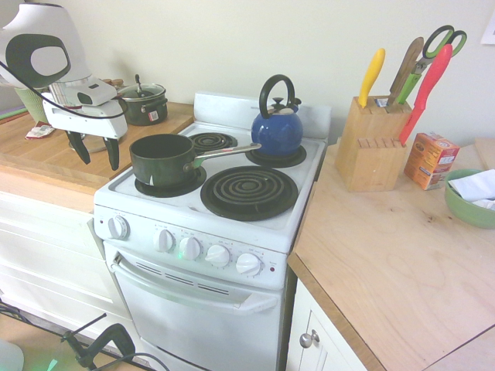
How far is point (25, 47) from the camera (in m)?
0.476
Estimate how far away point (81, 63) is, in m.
0.595
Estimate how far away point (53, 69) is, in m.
0.521
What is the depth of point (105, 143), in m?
0.676
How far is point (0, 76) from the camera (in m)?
0.491
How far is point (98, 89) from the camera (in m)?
0.606
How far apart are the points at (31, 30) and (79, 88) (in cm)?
11.9
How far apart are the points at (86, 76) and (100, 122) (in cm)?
9.4
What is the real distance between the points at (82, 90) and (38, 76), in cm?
9.2
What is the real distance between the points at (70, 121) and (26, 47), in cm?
20.9
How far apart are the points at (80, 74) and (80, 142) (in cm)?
18.5
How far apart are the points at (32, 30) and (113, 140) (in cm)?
24.5
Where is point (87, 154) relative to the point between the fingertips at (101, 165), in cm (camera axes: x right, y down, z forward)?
-3.7, -2.7, 0.1
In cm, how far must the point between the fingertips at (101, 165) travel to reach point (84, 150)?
5.3
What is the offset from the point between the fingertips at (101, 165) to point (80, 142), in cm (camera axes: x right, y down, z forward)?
-3.9, -5.2, -2.2
